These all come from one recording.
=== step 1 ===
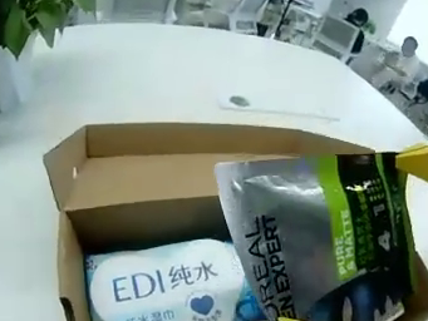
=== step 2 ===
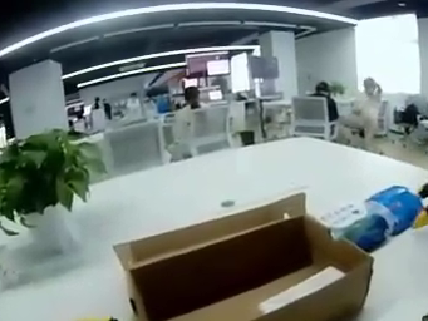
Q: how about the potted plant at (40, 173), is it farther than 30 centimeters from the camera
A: yes
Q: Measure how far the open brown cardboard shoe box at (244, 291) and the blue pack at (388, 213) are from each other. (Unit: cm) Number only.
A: 31.3
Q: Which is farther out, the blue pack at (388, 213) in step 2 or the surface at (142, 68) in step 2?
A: surface at (142, 68) in step 2
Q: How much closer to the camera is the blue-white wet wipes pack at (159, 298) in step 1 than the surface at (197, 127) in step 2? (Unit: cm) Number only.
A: 259.3
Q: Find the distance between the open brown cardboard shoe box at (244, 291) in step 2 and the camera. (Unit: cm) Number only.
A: 37.2
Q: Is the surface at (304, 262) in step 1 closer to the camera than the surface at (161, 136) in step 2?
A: yes
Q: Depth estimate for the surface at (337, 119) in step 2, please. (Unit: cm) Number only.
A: 317.9
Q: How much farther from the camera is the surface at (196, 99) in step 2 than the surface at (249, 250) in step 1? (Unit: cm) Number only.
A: 291.6
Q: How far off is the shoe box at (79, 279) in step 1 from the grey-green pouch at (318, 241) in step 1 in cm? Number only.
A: 15.6
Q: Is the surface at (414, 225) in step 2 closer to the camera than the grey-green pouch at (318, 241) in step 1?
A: no
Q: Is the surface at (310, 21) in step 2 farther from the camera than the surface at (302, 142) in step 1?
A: yes
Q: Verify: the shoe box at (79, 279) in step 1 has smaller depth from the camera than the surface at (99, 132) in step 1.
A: yes
